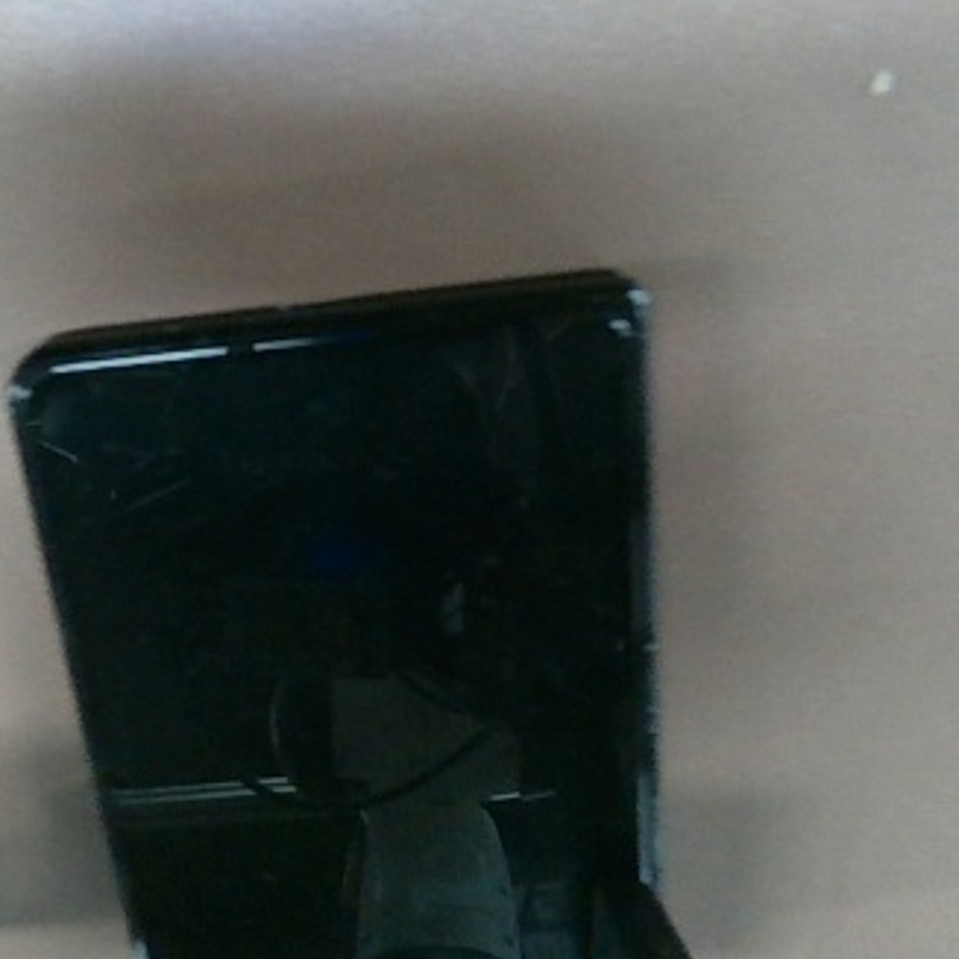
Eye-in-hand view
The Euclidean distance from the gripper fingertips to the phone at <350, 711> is 1.7 in.
